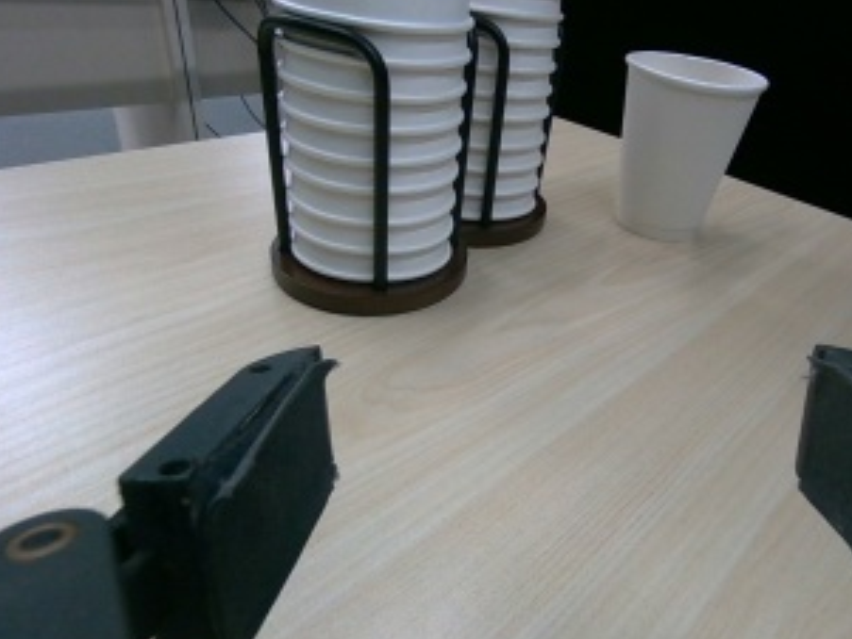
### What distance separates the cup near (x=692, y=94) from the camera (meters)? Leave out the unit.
0.350

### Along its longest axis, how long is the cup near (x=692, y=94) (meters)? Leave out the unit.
0.119

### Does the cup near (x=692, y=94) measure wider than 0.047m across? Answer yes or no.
yes

